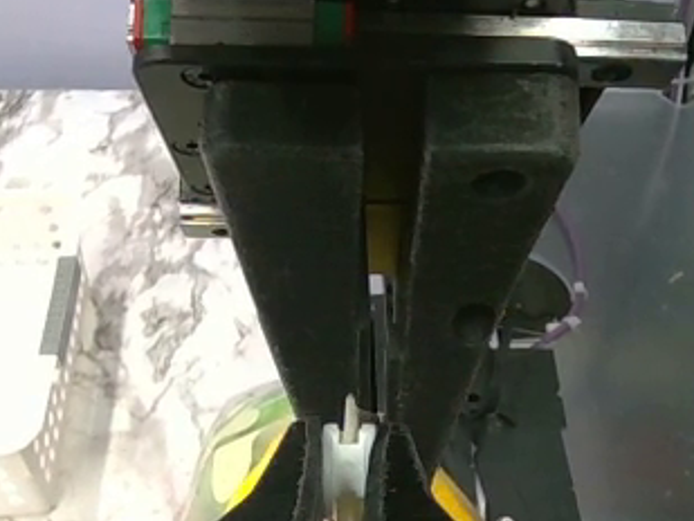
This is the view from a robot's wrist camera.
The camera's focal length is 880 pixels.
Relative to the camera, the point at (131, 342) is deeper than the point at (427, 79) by 50 cm.
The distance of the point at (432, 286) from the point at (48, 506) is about 45 cm.
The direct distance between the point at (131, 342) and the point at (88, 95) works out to 30 cm.
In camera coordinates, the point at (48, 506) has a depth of 52 cm.
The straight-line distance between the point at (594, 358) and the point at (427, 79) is 52 cm.
